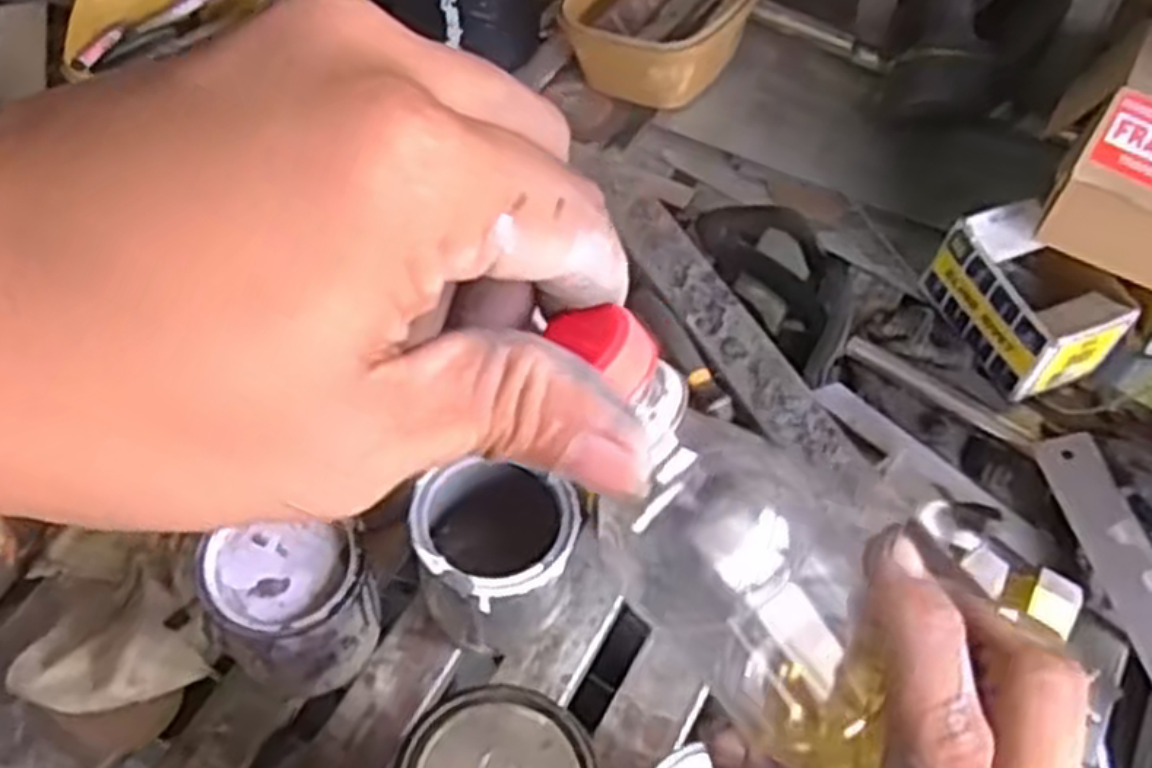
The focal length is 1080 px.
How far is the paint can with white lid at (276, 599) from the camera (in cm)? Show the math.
Edge pixels: (198, 599), (380, 599)
Actual size ≈ 11.5 cm
Size in pixels = 380 - 198 = 182 px
Distance from the camera = focal length * actual size / size in pixels = 1080 * 11.5 / 182 = 68.2 cm
